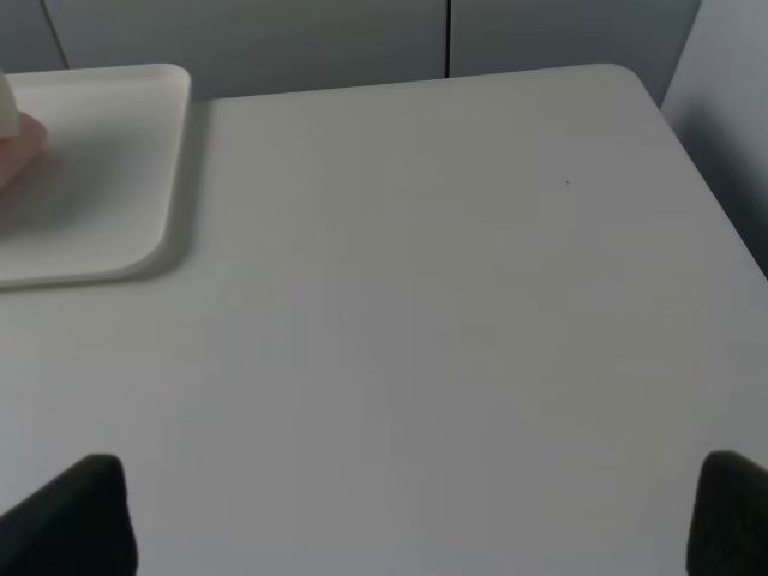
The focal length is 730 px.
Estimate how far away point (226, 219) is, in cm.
54.2
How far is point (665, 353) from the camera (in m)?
0.456
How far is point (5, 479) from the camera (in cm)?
40.6
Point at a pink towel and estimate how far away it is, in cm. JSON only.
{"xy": [18, 149], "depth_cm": 58.1}
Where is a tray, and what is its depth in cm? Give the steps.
Position in the image: (109, 193)
Endpoints: (23, 176), (177, 176)
Apparent span = 177 - 23 = 154 px
True span: about 12.5 cm
Depth = focal length * true span / apparent span = 730 * 12.5 / 154 = 59.3 cm
